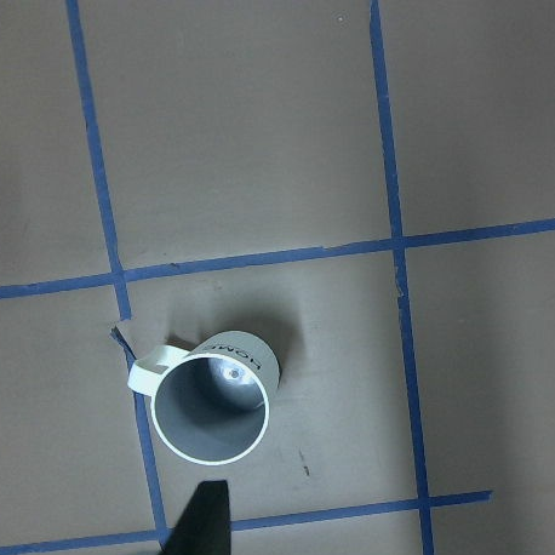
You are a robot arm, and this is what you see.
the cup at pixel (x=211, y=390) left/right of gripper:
Left
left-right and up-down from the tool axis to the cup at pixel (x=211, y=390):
0.138 metres to the left, then 0.064 metres down
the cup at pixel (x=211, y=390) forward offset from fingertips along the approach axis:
0.329 metres
